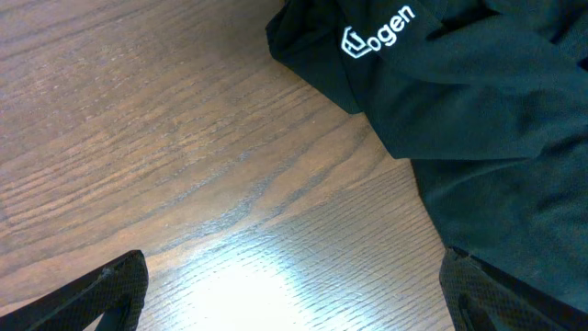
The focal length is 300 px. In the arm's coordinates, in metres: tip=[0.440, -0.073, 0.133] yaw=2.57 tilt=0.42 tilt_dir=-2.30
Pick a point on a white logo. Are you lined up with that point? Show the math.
White logo: at (356, 47)
Spot straight below the gripper: (279, 206)
Error right in the picture ≈ 0.050 m
Error up in the picture ≈ 0.113 m
Picture right, in the arm's axes = (cos(yaw), sin(yaw)) = (cos(2.57), sin(2.57)) = (-0.841, 0.541)
Picture up, in the arm's axes = (-sin(yaw), cos(yaw)) = (-0.541, -0.841)
Move = error right × picture right + error up × picture up = 0.050 × (-0.841, 0.541) + 0.113 × (-0.541, -0.841) = (-0.103, -0.068) m
Target = tip + move = (0.440, -0.073) + (-0.103, -0.068) = (0.337, -0.141) m
Length of the move = √((-0.103)² + (-0.068)²) = 0.123 m
Lined up (within 0.02 m)? 0.123 ≥ 0.02, so no
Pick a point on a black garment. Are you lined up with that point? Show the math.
Black garment: at (469, 92)
Spot straight below the gripper: (279, 206)
Error right in the picture ≈ 0.130 m
Error up in the picture ≈ 0.085 m
Picture right, in the arm's axes = (cos(yaw), sin(yaw)) = (cos(2.57), sin(2.57)) = (-0.841, 0.541)
Picture up, in the arm's axes = (-sin(yaw), cos(yaw)) = (-0.541, -0.841)
Move = error right × picture right + error up × picture up = 0.130 × (-0.841, 0.541) + 0.085 × (-0.541, -0.841) = (-0.155, -0.001) m
Target = tip + move = (0.440, -0.073) + (-0.155, -0.001) = (0.285, -0.074) m
Length of the move = √((-0.155)² + (-0.001)²) = 0.155 m
Lined up (within 0.02 m)? 0.155 ≥ 0.02, so no
